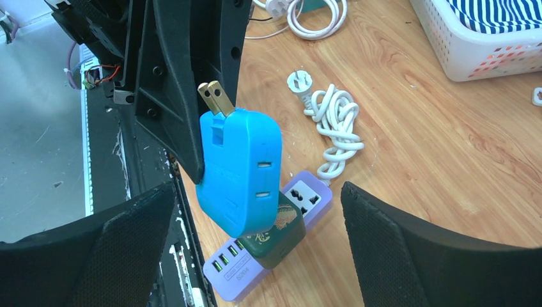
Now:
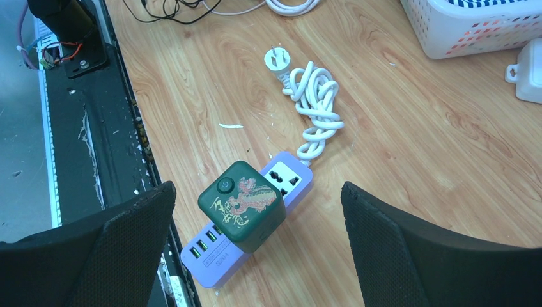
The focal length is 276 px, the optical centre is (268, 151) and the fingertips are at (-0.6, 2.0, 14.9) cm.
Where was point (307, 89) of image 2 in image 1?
[328, 110]
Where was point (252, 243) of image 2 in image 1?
[272, 259]
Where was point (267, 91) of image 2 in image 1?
[289, 111]
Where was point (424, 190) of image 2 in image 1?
[446, 213]
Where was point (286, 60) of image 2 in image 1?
[307, 82]
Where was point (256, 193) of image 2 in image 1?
[277, 211]
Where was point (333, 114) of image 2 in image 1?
[353, 135]
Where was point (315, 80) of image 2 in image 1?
[336, 102]
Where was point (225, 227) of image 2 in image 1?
[247, 242]
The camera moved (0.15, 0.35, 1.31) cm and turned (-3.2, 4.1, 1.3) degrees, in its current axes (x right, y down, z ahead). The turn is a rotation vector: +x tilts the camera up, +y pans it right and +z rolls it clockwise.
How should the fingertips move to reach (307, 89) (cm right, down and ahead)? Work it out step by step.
In image 1: (328, 110)
Lens distortion: small
With the camera's turn undone = (328, 110) rotated by (3.2, -4.1, -1.3) degrees = (307, 94)
Parallax in y = 94 - 89 = 5 px, too small to triangulate
Depth ≈ 34.1 cm
Right of the camera ≈ 4.9 cm
Down from the camera ≈ -7.8 cm
From the fingertips = (right, down, depth) - fingertips = (4.9, -7.8, 34.1) - (-0.6, 2.0, 14.9) = (5.5, -9.8, 19.2) cm
Between the fingers? no
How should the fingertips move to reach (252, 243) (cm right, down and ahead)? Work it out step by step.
In image 1: (272, 259)
Lens distortion: small
With the camera's turn undone = (272, 259) rotated by (3.2, -4.1, -1.3) degrees = (255, 242)
Parallax in x = 255 - 252 = 3 px, too small to triangulate
Depth ≈ 23.4 cm
Right of the camera = (x - centre x) × depth / focal length = (252 - 268) × 23.4 / 276 = -1.4 cm
Down from the camera = (y - centre y) × depth / focal length = (243 - 151) × 23.4 / 276 = 7.8 cm
From the fingertips = (right, down, depth) - fingertips = (-1.4, 7.8, 23.4) - (-0.6, 2.0, 14.9) = (-0.8, 5.8, 8.5) cm
Between the fingers? no
